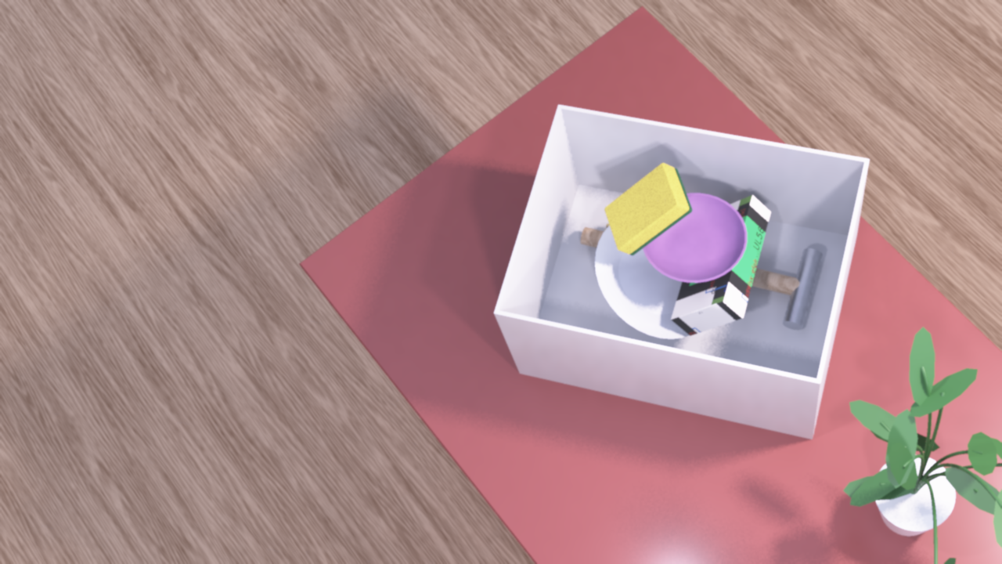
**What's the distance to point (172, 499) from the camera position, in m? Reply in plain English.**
In this image, the depth of point (172, 499) is roughly 2.76 m.

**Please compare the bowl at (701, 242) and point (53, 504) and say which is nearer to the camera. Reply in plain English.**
From the camera's viewpoint, the closer of the bowl at (701, 242) and point (53, 504) is the bowl at (701, 242).

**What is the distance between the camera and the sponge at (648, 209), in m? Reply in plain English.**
The sponge at (648, 209) appears at a camera distance of 1.81 m.

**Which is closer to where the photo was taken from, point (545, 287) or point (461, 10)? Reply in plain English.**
Comparing point (545, 287) and point (461, 10), the smaller distance from the camera belongs to point (545, 287).

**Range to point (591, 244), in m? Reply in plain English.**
The distance between the camera and point (591, 244) comes out to 2.00 m.

